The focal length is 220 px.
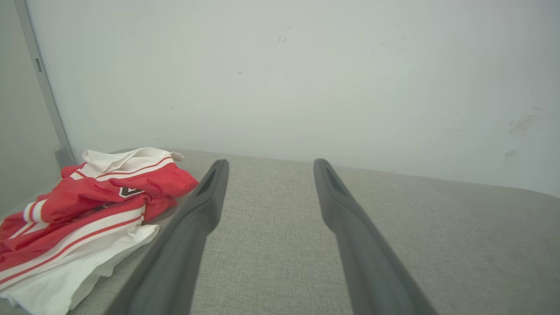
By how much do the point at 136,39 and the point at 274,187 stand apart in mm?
558

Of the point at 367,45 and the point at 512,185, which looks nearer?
the point at 367,45

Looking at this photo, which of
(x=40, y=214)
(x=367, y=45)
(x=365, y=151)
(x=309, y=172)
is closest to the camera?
(x=40, y=214)

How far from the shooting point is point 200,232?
0.075m

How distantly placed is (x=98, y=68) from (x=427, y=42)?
0.908 meters

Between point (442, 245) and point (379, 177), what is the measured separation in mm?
185

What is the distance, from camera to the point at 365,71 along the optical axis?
56.2cm

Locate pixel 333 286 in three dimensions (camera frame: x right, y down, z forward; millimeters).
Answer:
(57, 139, 231)

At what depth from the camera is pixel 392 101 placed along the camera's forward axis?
0.593 m

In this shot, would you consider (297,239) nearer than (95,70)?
Yes

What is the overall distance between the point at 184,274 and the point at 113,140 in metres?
0.837

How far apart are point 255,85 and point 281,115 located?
0.112m

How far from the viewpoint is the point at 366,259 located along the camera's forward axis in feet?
0.197

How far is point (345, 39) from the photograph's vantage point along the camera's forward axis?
1.742 ft

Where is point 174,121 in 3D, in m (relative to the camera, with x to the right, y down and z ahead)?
(-0.329, -0.113, 0.655)

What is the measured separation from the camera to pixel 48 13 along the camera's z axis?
525mm

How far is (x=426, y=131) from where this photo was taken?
2.062 ft

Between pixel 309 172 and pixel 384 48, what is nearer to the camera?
pixel 309 172

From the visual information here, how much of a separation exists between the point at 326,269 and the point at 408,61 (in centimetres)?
55.9

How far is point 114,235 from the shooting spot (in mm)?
236

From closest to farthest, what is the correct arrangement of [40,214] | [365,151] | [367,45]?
[40,214]
[367,45]
[365,151]

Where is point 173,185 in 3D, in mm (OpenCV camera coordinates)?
(-139, 37, 278)

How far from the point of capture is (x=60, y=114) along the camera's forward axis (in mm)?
668
